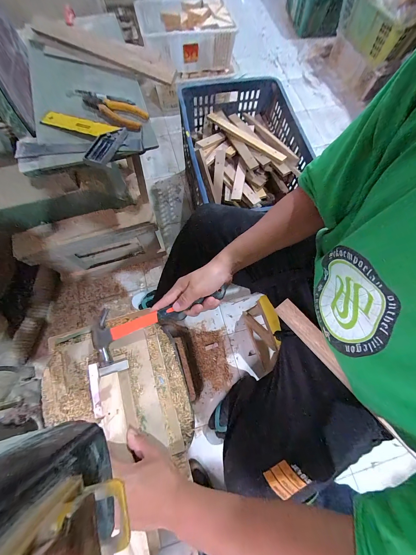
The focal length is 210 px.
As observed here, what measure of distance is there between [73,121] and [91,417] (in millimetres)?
601

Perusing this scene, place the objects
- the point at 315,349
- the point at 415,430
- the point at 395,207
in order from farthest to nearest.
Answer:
the point at 315,349 → the point at 415,430 → the point at 395,207

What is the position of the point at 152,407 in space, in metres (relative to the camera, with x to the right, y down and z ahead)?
(-0.102, 0.241, 0.394)

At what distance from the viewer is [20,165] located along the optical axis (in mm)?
435

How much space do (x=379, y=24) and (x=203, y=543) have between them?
205.7cm

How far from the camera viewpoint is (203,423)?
0.81 meters

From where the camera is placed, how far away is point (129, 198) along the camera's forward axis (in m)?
0.71

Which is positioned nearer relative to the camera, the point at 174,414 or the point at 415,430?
the point at 415,430

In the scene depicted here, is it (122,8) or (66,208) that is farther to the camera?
(122,8)

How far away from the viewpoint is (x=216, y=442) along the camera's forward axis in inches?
30.65

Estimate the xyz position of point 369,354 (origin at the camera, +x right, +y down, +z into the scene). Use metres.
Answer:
(0.205, 0.098, 0.271)

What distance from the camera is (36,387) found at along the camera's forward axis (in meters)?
0.47

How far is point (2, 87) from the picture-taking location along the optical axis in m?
0.40

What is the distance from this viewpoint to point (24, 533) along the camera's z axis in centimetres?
7.5

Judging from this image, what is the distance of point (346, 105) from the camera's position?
4.517 ft

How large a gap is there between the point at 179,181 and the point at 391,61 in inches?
54.08

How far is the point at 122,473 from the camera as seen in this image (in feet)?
1.01

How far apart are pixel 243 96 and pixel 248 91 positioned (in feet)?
0.08

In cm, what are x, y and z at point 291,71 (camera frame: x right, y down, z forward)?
(55.1, -136.3, 141.1)

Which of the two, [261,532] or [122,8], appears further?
[122,8]

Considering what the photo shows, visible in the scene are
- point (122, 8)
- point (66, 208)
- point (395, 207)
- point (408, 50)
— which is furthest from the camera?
point (122, 8)

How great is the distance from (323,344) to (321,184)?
27.7 centimetres

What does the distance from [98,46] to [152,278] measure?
739mm
